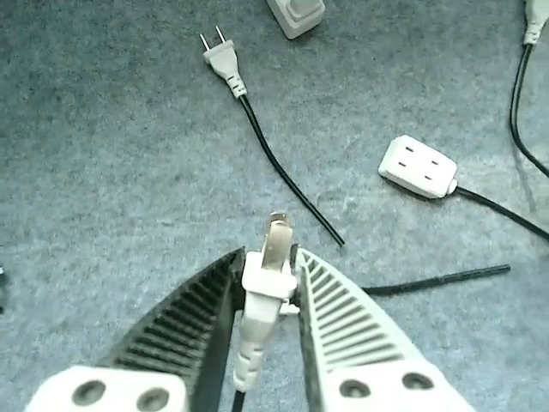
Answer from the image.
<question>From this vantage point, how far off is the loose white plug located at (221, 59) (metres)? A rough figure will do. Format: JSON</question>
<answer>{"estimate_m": 0.27}</answer>
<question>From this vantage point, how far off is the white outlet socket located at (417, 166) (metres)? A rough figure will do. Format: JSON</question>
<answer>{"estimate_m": 0.27}</answer>
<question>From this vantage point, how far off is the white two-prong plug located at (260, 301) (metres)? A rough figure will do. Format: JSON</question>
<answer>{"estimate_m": 0.11}</answer>
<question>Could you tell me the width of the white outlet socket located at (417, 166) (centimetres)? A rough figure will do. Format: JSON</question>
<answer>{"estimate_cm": 3}</answer>
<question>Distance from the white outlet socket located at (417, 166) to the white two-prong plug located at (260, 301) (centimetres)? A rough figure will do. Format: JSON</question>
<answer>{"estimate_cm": 19}</answer>
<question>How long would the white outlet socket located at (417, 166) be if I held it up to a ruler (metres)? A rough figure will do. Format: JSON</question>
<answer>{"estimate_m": 0.05}</answer>
